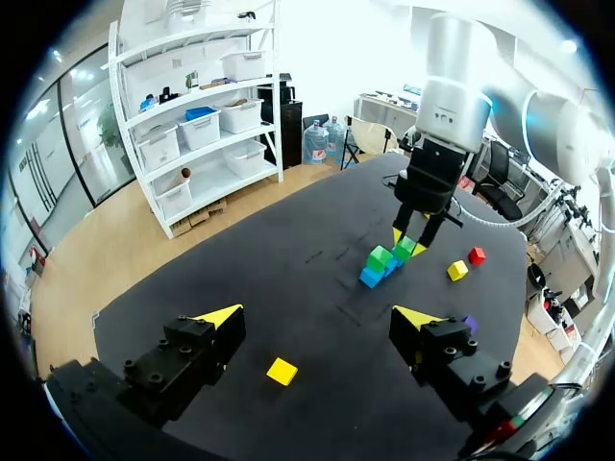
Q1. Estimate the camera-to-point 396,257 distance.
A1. 0.347 m.

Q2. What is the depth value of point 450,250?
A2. 0.409 m.

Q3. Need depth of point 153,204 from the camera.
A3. 1.063 m.

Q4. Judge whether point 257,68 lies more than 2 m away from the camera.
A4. No.

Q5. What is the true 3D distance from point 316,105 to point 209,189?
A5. 1.540 m.

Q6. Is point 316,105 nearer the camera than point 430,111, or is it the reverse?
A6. Point 430,111.

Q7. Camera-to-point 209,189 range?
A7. 1.452 m.

